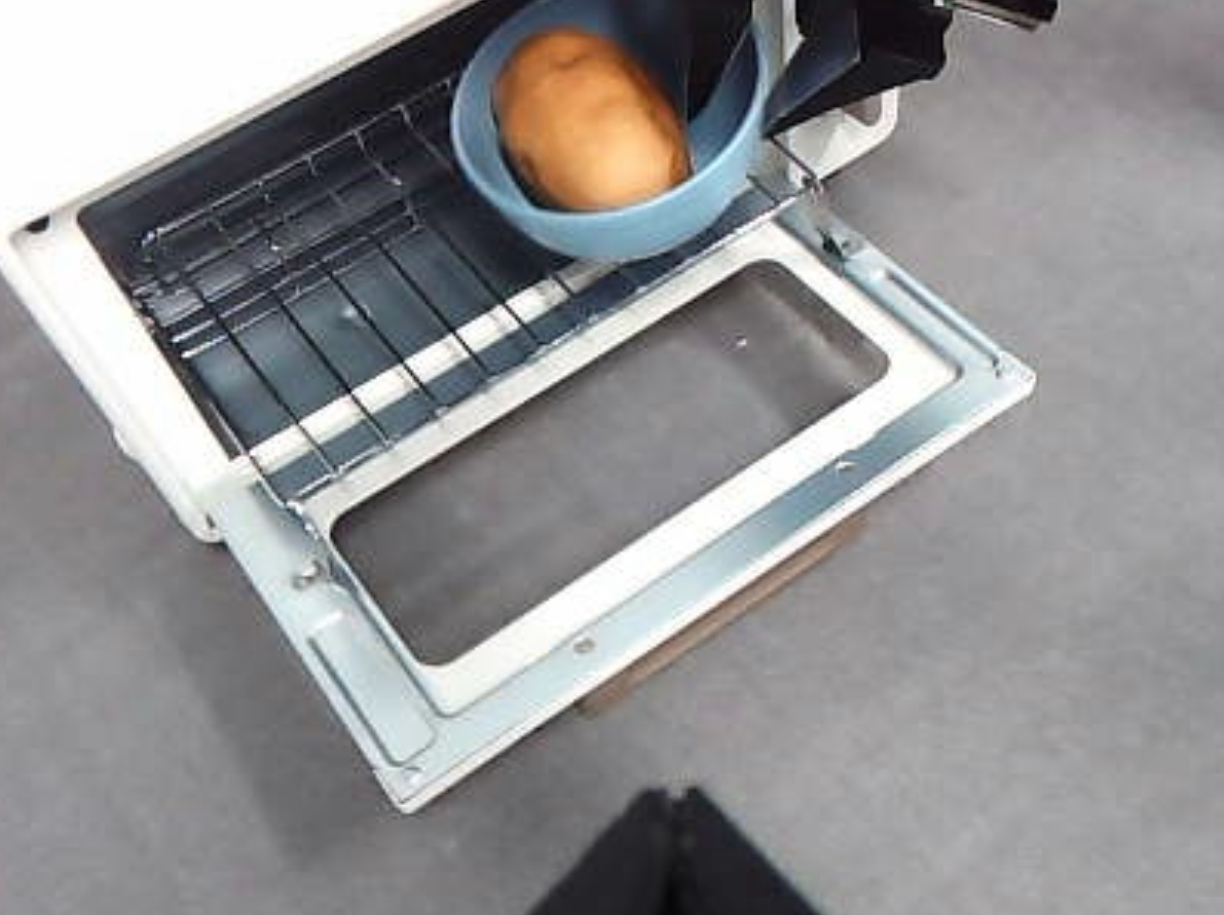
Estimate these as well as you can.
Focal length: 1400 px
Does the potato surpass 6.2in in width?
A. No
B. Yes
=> A
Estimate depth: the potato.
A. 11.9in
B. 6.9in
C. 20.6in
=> C
